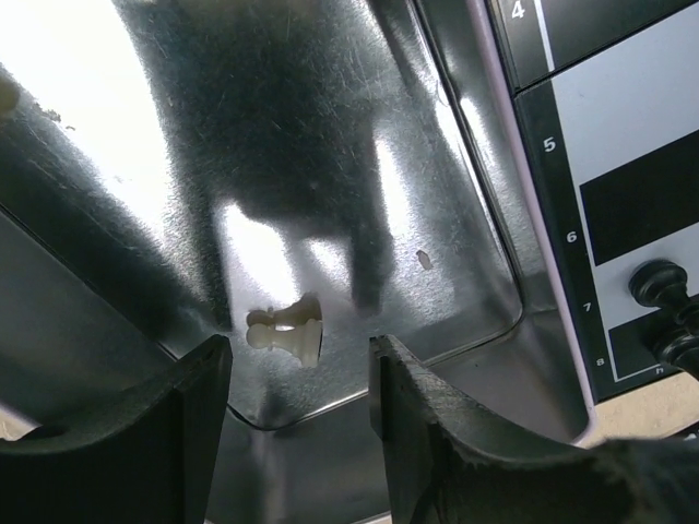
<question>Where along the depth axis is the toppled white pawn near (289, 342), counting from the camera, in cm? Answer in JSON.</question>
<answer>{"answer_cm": 15.6}</answer>
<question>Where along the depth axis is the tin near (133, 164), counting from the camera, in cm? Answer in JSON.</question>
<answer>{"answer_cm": 11.6}</answer>
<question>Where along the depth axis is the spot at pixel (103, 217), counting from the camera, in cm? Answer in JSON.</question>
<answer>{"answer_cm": 12.3}</answer>
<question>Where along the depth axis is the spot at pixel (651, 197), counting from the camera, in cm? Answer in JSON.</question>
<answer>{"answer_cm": 12.9}</answer>
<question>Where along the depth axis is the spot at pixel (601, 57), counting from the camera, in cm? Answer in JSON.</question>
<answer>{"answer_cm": 10.4}</answer>
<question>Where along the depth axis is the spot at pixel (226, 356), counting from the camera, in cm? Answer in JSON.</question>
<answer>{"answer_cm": 13.2}</answer>
